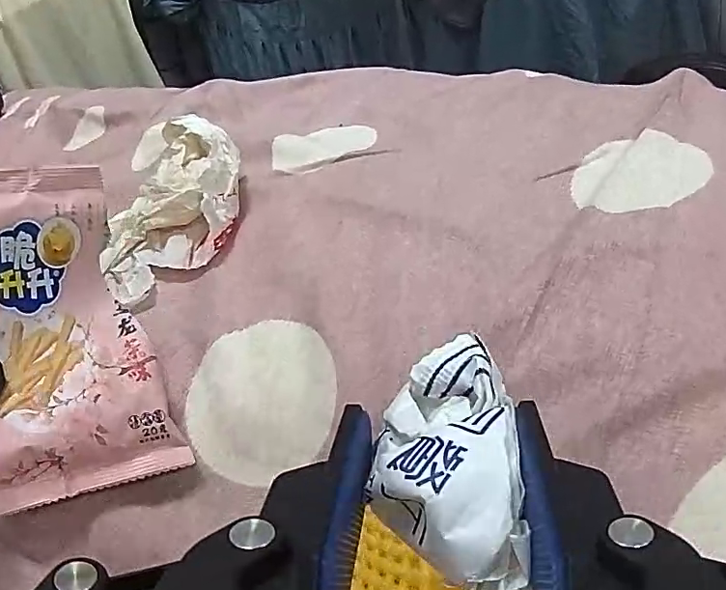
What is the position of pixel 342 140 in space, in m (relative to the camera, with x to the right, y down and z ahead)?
(-0.014, -0.093, 0.354)

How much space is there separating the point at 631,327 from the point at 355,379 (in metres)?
0.103

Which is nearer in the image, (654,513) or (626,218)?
(654,513)

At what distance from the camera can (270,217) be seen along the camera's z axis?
12.23 inches

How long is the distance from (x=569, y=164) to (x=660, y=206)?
56 millimetres

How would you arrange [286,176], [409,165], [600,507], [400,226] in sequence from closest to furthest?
[600,507] → [400,226] → [409,165] → [286,176]

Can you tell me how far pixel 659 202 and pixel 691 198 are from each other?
0.046ft

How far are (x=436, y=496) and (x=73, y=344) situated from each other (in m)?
0.169

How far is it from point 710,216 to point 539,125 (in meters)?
0.118

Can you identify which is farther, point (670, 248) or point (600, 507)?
point (670, 248)

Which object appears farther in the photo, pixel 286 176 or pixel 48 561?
pixel 286 176

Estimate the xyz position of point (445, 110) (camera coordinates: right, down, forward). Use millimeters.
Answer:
(49, -113, 351)

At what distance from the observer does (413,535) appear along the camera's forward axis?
0.103 meters

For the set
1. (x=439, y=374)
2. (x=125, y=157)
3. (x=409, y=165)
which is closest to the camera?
(x=439, y=374)

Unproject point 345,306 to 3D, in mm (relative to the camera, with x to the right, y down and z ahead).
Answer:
(-7, 5, 246)

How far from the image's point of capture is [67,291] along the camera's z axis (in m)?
0.216

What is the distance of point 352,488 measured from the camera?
94mm

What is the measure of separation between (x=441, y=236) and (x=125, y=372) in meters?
0.143

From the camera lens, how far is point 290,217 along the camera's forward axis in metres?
0.302

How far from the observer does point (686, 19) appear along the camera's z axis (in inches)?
36.27

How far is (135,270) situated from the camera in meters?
0.306

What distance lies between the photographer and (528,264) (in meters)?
0.223

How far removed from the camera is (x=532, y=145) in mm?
284
